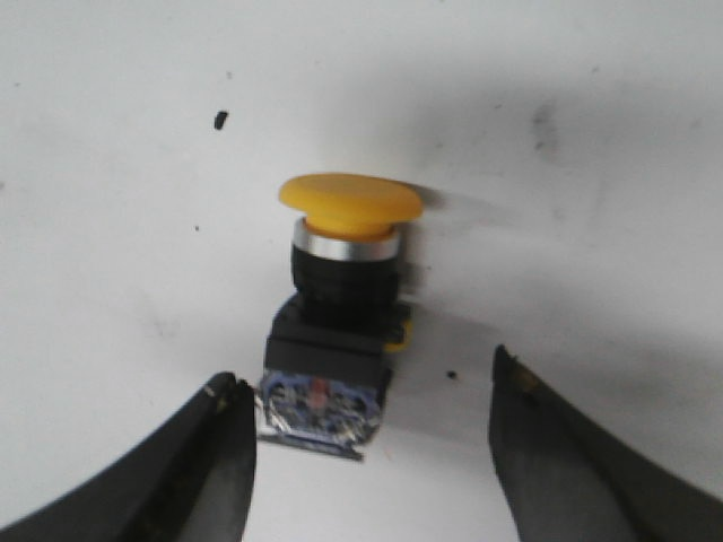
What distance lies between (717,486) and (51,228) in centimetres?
24.0

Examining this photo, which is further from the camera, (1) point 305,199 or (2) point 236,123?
(2) point 236,123

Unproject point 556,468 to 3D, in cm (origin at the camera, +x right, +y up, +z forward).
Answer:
(2.9, -3.0, 8.1)

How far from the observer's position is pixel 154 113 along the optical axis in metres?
0.180

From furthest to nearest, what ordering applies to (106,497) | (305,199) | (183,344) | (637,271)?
1. (183,344)
2. (637,271)
3. (305,199)
4. (106,497)

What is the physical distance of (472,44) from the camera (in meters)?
0.162

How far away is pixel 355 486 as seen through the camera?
0.201 metres

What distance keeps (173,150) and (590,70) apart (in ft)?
0.424

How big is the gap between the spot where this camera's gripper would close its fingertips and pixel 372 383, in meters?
0.041

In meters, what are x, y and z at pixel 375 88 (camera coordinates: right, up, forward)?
(0.005, 0.051, 0.169)

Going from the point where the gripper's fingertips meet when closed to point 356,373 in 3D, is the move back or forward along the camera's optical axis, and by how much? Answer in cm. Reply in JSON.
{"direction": "forward", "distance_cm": 4.2}

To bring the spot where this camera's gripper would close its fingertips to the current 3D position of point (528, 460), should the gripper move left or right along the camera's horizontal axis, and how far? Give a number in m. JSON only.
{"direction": "right", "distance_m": 0.025}

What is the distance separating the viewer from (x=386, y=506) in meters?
0.201

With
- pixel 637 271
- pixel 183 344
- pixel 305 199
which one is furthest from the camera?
pixel 183 344

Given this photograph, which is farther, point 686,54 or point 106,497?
point 686,54

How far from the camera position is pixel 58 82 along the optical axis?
18.2cm

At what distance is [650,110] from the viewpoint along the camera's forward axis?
15.9cm

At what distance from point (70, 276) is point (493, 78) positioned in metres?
0.156

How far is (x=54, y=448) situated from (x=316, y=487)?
0.335 feet

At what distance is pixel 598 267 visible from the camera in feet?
0.563

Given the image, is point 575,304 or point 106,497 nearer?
point 106,497

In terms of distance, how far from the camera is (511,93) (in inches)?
6.43

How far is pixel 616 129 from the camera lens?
0.162 m

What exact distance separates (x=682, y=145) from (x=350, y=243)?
0.326ft

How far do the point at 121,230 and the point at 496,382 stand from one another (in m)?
0.139

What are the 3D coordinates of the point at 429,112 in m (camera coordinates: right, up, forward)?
(0.022, 0.044, 0.168)

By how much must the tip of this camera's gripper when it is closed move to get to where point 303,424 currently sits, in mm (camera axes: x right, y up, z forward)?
(-19, -16, 45)
